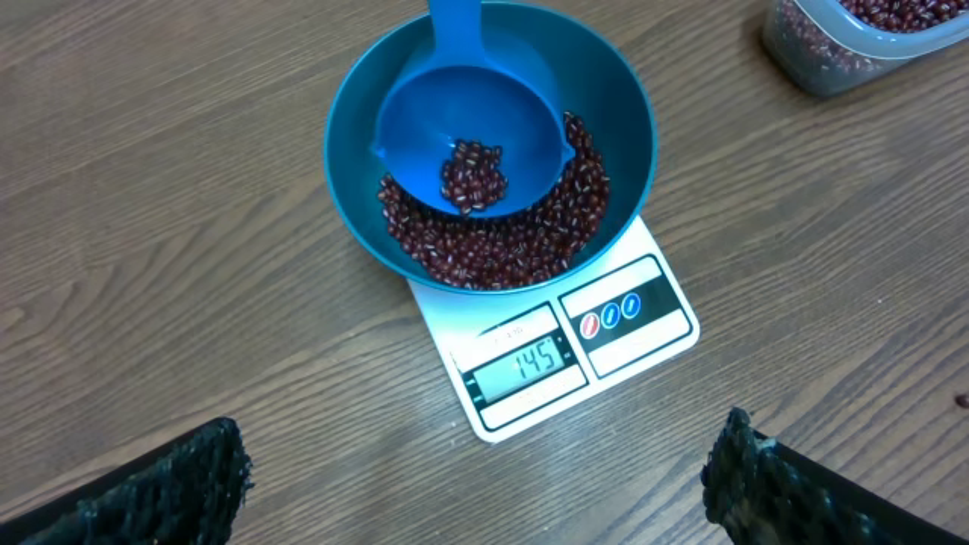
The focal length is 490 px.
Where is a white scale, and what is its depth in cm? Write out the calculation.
Pixel: (539, 347)
Edge pixels: (446, 366), (668, 265)
Apparent size = √((668 - 446)² + (366 - 265)²) = 244 px
Physical size ≈ 15.2 cm
Distance = focal length · physical size / apparent size = 490 · 15.2 / 244 = 30.5 cm
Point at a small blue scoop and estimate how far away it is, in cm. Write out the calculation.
Pixel: (479, 85)
Edge pixels: (399, 78), (571, 156)
Apparent size = √((571 - 399)² + (156 - 78)²) = 189 px
Physical size ≈ 8.8 cm
Distance = focal length · physical size / apparent size = 490 · 8.8 / 189 = 22.8 cm
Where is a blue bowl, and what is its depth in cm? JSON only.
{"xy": [603, 96], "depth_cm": 27.9}
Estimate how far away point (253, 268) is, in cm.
33.8
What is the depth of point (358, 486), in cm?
29.5
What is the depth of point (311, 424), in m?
0.306
